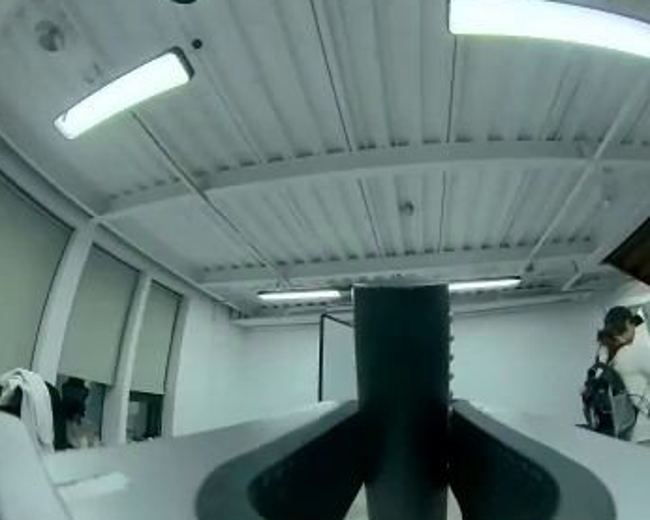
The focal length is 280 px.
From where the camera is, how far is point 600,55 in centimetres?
96.8

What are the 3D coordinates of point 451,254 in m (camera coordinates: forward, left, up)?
(3.203, -1.517, 0.075)

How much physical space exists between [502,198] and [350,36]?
193.1cm

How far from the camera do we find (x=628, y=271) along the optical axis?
8.032ft

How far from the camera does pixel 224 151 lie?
87.07 inches

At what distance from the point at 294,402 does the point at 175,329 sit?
2.12m

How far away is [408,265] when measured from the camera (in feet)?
10.90

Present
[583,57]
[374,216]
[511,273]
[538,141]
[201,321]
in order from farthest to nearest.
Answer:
[201,321] > [511,273] > [374,216] > [538,141] > [583,57]

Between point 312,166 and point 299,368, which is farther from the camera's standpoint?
point 299,368

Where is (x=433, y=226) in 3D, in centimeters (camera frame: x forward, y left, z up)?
(283.0, -111.8, 36.7)

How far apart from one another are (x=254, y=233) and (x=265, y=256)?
47.3 cm

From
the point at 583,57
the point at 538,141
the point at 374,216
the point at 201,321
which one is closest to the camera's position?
the point at 583,57

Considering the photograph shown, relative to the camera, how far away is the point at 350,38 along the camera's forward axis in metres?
1.36

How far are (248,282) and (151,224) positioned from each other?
4.645 ft

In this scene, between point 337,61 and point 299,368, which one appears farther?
point 299,368

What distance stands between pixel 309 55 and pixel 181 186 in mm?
1590

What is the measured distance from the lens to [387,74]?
1.51 m

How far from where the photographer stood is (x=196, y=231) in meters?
3.29

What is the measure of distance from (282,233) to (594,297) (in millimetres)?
5206

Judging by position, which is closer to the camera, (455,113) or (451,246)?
(455,113)

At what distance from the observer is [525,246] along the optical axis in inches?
115.25

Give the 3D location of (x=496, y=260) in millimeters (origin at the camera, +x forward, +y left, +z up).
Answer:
(2988, -2038, 8)

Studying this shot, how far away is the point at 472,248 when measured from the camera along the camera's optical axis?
10.305 feet
